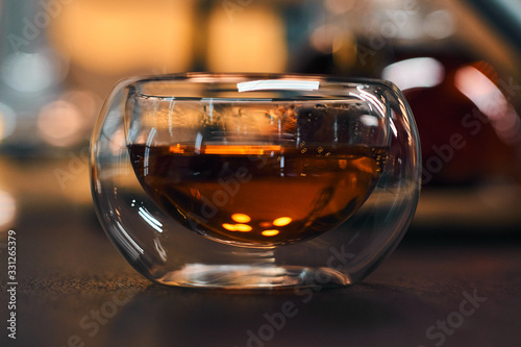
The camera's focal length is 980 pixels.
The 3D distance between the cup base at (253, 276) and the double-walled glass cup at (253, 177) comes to 0.023 metres.
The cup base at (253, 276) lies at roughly 0.214 metres from the camera.
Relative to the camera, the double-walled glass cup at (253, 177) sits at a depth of 0.207 metres.
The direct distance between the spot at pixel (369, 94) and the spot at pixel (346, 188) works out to 0.022 metres.
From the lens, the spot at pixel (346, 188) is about 0.214 metres away.
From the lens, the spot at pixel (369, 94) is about 0.218 metres away.
